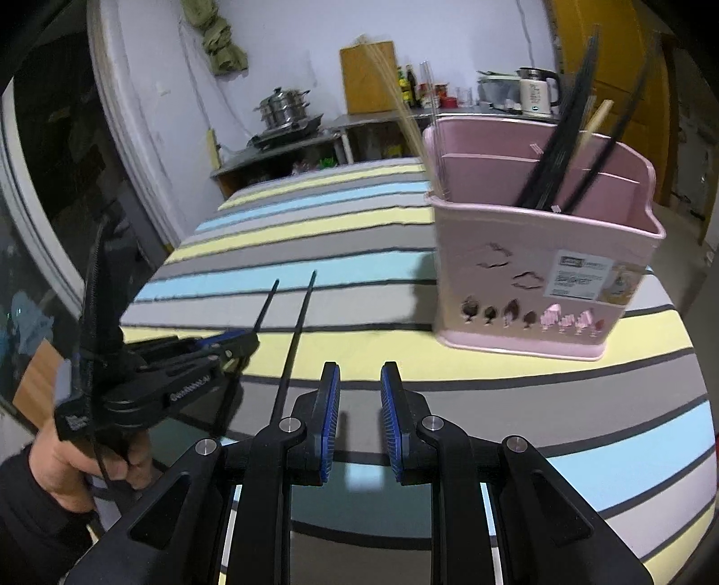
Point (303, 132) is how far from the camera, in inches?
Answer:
44.1in
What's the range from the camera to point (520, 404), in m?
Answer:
0.148m
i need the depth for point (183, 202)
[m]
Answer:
1.115m
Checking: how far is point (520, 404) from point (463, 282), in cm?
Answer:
8.9cm
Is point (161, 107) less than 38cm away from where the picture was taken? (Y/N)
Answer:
N
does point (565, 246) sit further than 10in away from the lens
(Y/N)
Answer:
N
